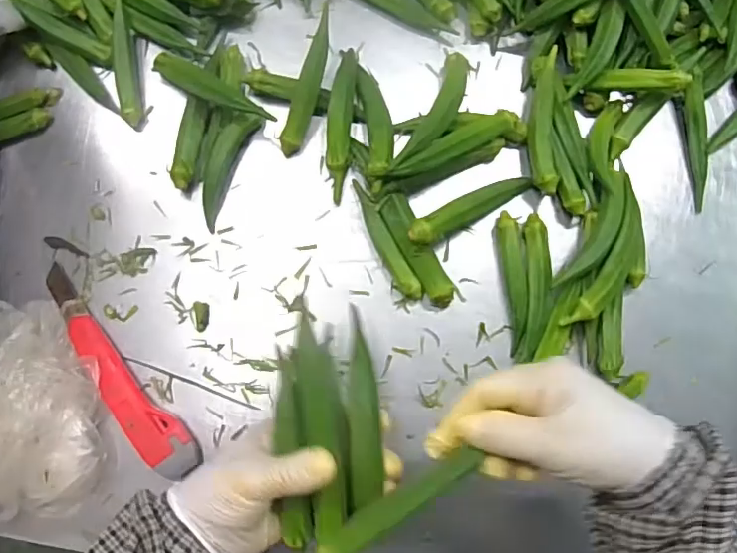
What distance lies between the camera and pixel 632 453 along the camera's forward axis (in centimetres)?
26.8

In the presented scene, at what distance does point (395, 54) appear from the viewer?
1.577ft

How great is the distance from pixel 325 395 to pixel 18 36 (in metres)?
0.43

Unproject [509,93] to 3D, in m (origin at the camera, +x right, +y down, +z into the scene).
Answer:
(0.115, -0.154, 0.483)

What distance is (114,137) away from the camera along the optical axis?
0.46 m

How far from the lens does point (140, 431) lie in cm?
40.6

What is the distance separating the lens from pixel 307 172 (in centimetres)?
46.1

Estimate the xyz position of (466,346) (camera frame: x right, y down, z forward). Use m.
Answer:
(0.071, 0.051, 0.441)

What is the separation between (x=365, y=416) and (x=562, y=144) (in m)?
0.26

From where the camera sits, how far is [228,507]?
30.7 centimetres

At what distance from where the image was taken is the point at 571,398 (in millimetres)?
281

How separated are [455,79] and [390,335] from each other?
0.20m

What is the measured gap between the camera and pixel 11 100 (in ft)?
1.45

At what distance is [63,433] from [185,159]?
218 millimetres

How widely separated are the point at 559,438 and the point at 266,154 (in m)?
0.31

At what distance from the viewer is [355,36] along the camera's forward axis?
481 mm

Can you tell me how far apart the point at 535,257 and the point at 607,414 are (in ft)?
0.60

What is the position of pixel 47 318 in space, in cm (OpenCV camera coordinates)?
(-24.4, 2.8, 41.6)
